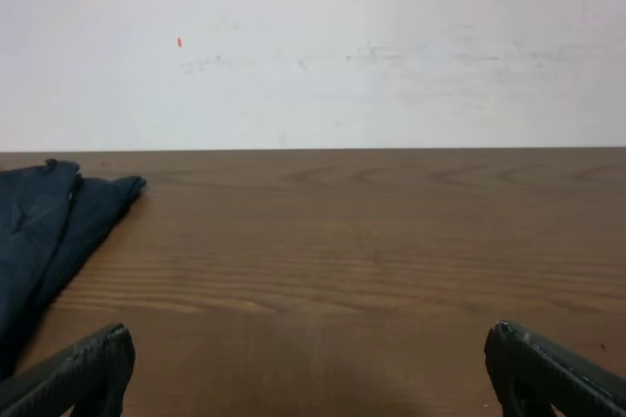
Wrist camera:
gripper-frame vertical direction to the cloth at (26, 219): Down
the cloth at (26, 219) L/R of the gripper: Left
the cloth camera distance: 0.38 meters
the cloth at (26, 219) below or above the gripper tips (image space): Above
